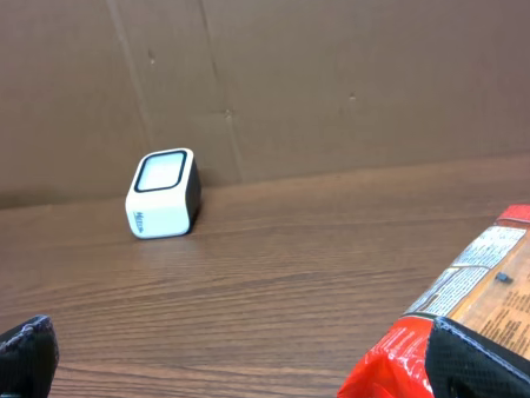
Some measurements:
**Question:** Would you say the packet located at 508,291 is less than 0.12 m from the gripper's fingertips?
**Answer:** no

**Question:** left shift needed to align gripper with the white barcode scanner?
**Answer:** yes

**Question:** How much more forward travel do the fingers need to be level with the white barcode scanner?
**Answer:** 0.395 m

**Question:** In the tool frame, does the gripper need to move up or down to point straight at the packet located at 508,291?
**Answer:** down

